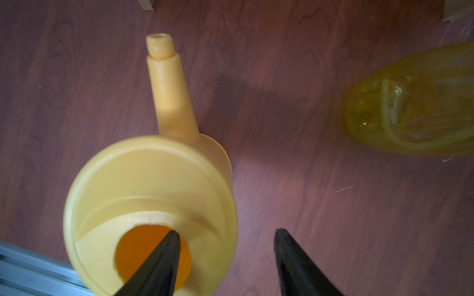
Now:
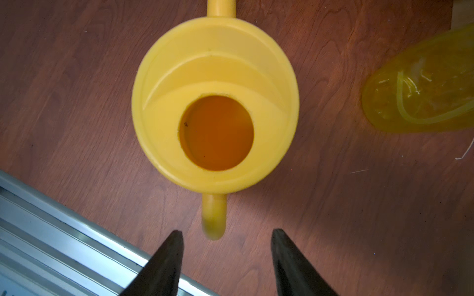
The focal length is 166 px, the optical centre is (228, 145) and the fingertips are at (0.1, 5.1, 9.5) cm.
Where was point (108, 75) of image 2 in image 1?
[75, 131]
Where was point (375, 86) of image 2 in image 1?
[359, 97]
